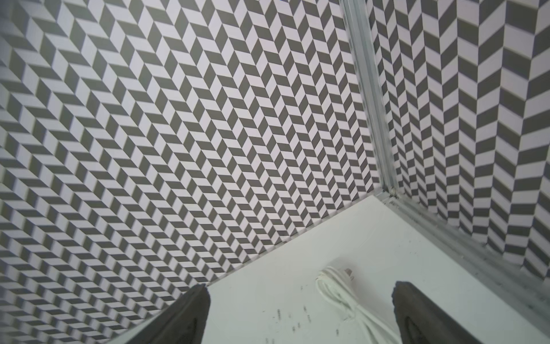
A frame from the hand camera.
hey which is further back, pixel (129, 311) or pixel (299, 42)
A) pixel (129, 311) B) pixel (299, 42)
A)

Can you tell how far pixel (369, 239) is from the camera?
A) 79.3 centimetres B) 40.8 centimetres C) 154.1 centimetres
B)

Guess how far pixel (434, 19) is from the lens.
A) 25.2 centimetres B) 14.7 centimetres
A)

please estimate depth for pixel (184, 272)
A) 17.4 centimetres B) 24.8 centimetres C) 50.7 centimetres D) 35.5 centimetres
C)

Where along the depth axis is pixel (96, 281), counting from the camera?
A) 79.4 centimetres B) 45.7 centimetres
B)

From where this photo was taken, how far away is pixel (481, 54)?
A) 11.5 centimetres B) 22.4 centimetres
B)

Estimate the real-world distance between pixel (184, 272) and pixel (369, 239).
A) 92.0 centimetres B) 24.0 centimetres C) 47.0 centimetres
C)

